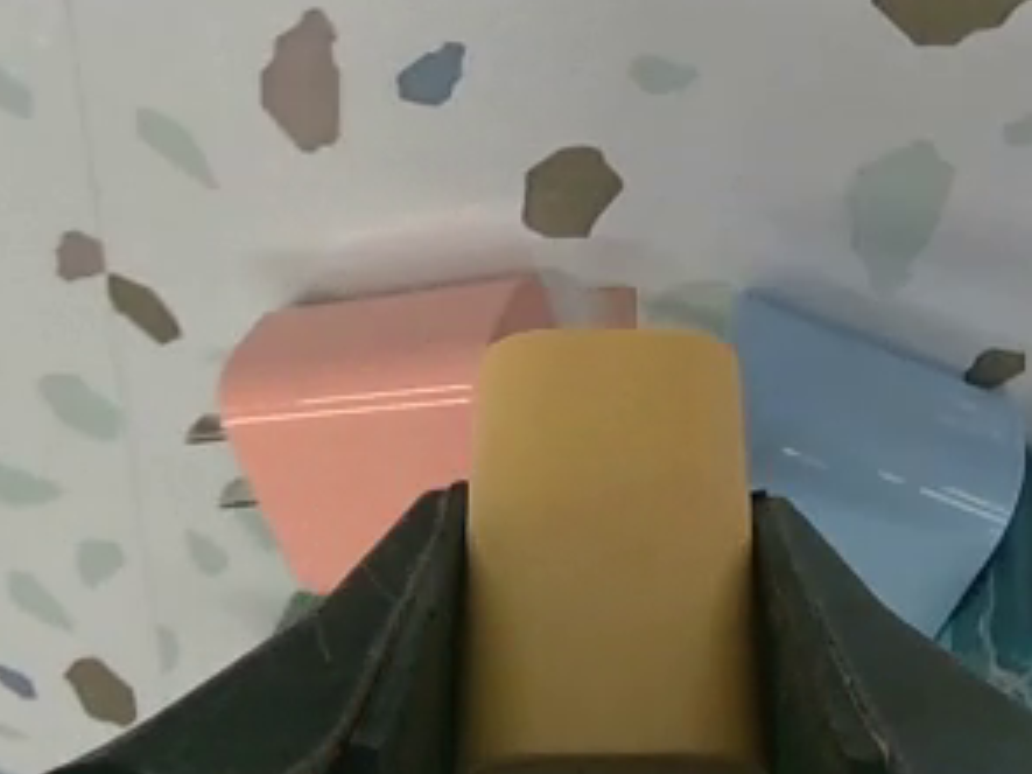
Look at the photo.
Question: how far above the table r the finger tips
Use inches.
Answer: The tool tip's height over the table is 2.2 inches.

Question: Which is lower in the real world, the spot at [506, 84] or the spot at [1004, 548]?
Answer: The one that's lower is the spot at [506, 84].

